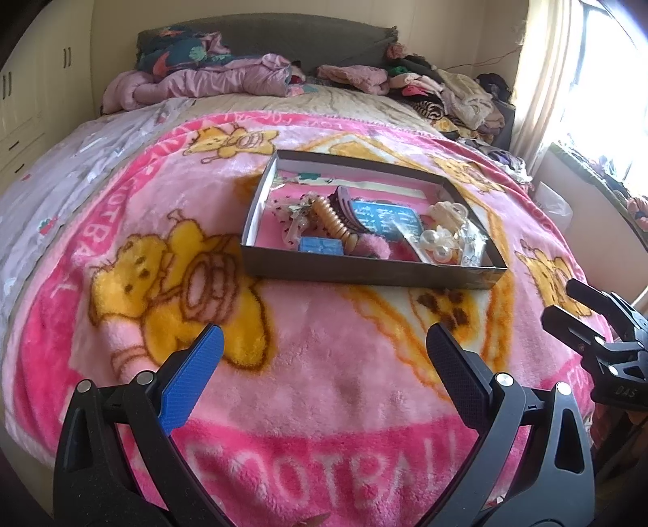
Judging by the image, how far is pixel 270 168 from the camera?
0.34 meters

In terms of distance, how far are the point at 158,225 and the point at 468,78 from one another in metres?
2.24

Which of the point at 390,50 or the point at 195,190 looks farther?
the point at 390,50

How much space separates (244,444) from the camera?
0.13 m

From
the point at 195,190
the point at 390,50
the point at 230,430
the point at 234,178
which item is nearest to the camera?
the point at 230,430

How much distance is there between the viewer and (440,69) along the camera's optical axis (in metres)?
1.43

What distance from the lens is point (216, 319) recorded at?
0.20 metres

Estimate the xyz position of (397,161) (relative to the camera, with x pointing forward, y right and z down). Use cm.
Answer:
(50.9, 16.3, -21.6)

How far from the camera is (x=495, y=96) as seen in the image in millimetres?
1343

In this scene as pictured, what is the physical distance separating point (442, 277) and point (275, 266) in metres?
0.17

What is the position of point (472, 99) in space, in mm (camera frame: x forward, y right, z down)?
(1248, 1036, -1113)

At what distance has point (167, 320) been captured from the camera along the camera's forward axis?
0.596 ft

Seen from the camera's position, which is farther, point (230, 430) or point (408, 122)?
point (408, 122)

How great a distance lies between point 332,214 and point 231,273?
0.12 meters

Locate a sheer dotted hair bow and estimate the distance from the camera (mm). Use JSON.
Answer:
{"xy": [294, 215], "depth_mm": 271}

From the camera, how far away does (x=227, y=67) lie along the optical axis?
0.93m

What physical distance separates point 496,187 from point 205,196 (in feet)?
2.17

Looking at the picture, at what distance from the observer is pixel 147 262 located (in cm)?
22.3
